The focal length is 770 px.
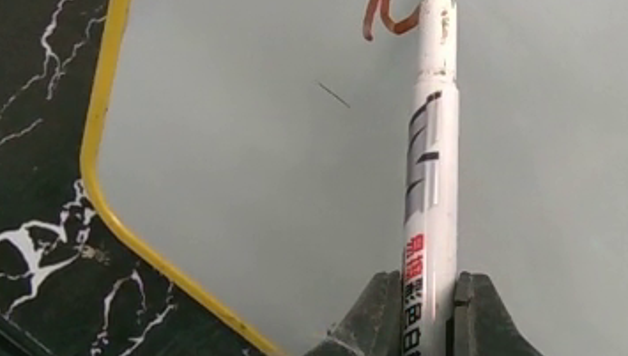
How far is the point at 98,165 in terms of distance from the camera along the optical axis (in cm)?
27.4

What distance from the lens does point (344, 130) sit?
0.658ft

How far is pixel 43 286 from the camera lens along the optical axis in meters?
0.31

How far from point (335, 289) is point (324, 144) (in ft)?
0.17

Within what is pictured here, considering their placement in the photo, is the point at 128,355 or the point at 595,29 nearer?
the point at 595,29

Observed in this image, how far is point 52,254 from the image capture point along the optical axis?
0.31m

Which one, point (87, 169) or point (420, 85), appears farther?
point (87, 169)

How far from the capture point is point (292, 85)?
20.3 centimetres

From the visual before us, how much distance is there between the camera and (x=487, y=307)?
11.8 cm

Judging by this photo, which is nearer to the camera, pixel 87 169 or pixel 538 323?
pixel 538 323

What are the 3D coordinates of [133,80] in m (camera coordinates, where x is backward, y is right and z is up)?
(-0.241, -0.051, 0.028)

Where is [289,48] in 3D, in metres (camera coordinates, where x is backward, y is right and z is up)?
(-0.197, -0.005, 0.032)

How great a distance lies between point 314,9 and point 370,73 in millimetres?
20

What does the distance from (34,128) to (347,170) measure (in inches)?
6.29

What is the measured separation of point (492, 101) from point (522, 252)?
0.04 meters

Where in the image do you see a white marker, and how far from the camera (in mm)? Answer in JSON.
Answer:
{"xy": [430, 176], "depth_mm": 138}

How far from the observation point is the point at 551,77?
0.16m

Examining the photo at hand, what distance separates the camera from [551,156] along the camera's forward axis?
0.17 m
